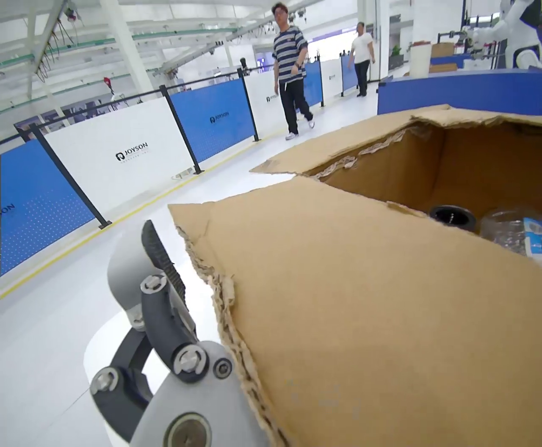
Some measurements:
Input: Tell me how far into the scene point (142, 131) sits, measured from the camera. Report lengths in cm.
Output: roughly 235.4 centimeters
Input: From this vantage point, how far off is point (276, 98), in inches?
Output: roughly 139.7 inches
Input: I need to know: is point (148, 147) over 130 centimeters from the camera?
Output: yep
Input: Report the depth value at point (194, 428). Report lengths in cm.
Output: roughly 4.3 centimeters
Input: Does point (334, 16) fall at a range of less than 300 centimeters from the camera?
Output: nope
